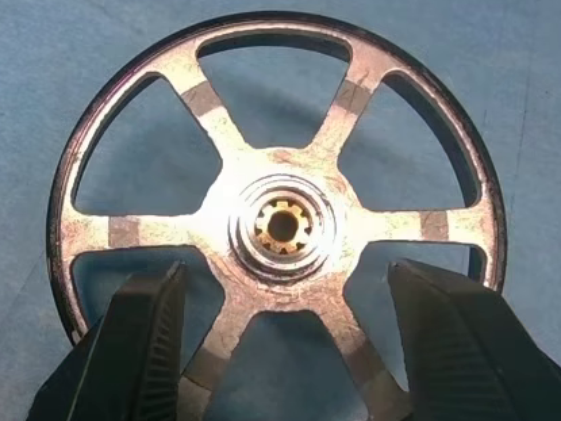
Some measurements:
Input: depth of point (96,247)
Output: It's about 10.0 centimetres away.
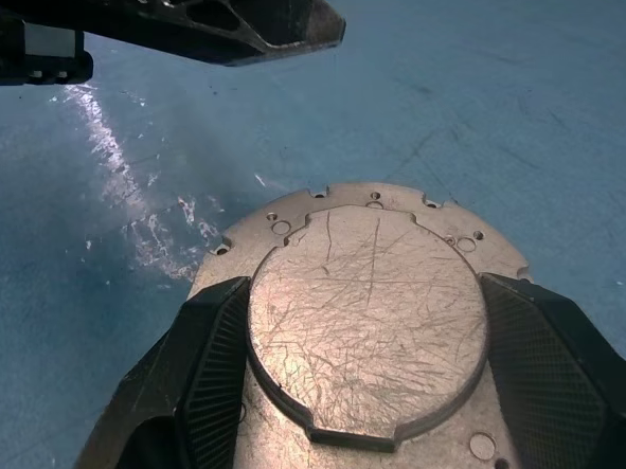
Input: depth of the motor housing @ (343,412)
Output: It's about 7.8 centimetres away.
